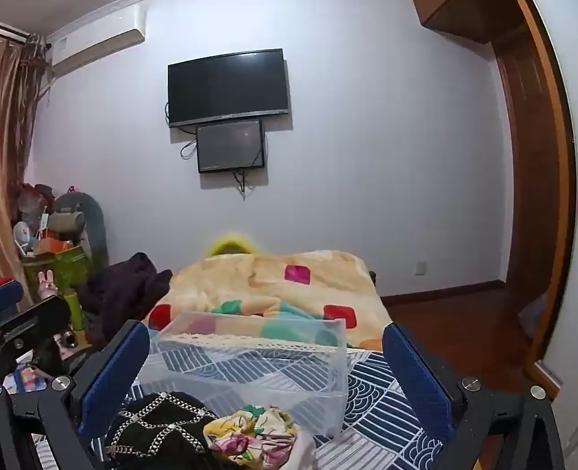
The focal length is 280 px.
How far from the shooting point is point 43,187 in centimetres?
137.7

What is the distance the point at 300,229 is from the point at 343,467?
1515mm

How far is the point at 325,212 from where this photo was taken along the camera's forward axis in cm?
168.0

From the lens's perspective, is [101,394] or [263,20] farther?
[263,20]

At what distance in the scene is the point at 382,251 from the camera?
5.728 ft

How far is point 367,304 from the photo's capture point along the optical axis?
2.469 feet

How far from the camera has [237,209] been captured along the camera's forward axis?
1653 mm

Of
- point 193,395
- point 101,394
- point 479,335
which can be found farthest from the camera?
point 479,335

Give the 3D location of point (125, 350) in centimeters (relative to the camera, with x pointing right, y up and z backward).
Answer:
(-6.2, -4.4, -8.7)

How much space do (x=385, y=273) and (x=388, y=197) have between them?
0.496 metres

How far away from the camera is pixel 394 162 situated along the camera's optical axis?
1.635 m

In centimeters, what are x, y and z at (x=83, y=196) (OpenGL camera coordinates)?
(-137.2, 28.1, -149.2)

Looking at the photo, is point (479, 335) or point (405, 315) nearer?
point (479, 335)

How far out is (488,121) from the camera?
5.232 feet

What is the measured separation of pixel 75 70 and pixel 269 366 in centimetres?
239.6

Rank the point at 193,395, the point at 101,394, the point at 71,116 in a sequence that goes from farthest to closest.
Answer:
the point at 71,116 > the point at 193,395 > the point at 101,394

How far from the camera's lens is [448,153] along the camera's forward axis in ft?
5.360

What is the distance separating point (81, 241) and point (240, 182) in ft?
3.682

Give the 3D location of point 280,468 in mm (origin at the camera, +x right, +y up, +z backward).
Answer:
(-2, -184, -164)

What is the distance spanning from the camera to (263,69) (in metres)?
1.433

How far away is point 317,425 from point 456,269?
6.522ft

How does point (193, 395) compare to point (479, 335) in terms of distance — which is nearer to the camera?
point (193, 395)

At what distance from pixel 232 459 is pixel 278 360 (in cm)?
23.8
